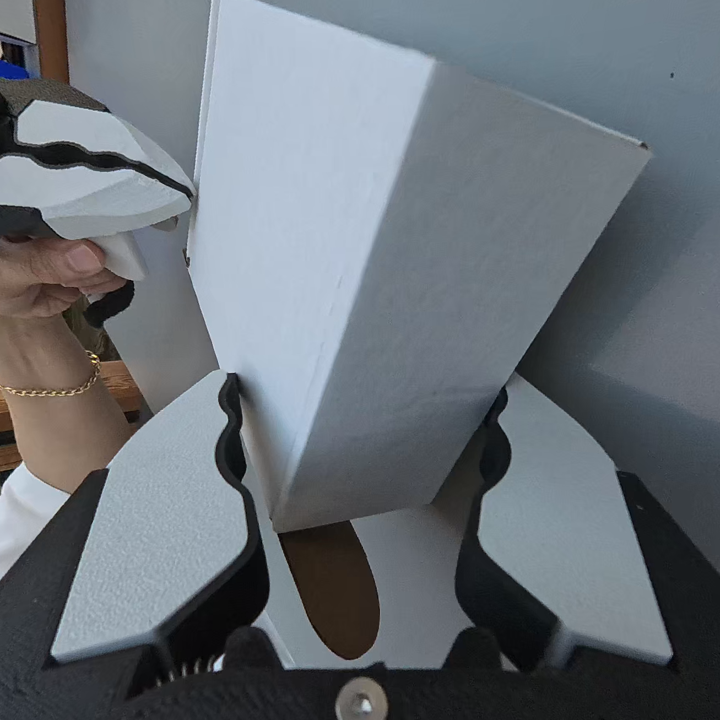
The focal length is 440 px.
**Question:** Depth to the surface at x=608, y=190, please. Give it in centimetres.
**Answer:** Its depth is about 8.7 centimetres.

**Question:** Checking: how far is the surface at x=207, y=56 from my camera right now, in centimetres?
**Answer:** Maybe 18.1 centimetres.

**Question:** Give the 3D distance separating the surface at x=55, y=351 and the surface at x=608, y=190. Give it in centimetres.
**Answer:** Straight line: 34.5 centimetres.

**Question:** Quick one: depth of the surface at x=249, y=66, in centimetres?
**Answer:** Depth: 13.8 centimetres.

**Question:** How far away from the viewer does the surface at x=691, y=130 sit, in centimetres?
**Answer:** 10.7 centimetres.

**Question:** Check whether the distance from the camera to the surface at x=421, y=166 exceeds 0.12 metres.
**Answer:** no

